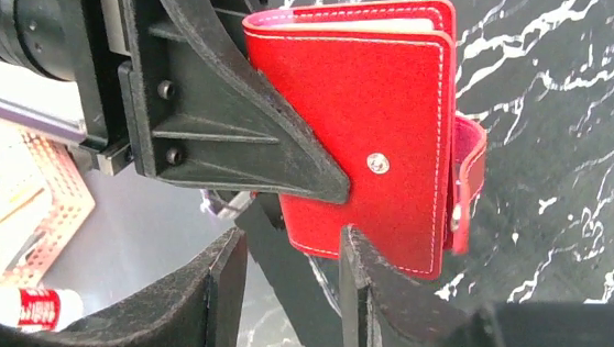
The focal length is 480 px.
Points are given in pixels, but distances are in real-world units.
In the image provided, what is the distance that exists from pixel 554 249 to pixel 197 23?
31.9 cm

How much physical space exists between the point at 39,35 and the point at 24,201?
2.064ft

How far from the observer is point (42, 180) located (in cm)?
69.0

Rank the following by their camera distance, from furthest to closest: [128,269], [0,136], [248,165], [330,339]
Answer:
[0,136], [128,269], [330,339], [248,165]

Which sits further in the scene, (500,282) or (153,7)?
(500,282)

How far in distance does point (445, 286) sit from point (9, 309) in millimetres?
556

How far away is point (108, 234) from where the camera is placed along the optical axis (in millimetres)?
704

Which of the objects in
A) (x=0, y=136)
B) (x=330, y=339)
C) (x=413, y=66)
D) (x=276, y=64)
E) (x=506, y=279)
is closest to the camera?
(x=413, y=66)

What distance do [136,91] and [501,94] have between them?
33.6cm

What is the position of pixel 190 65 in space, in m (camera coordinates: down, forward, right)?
(-0.040, 0.176, -0.042)

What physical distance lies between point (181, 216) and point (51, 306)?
23.1 cm

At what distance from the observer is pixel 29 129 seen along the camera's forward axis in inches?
27.78

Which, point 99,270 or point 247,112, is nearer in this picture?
point 247,112

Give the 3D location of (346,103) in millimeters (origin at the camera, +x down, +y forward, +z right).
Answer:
(-25, 169, 14)

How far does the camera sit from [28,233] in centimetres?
69.4

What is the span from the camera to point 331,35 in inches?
6.23

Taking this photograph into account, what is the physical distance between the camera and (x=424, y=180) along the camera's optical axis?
173 millimetres

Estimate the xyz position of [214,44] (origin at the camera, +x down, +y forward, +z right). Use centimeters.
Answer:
(-4.4, 16.4, -3.2)

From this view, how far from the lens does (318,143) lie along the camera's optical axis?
0.18 meters

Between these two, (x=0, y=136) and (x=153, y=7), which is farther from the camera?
(x=0, y=136)

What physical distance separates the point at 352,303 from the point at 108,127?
0.12 metres

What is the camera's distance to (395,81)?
6.17 inches

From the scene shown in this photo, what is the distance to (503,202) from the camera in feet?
1.28
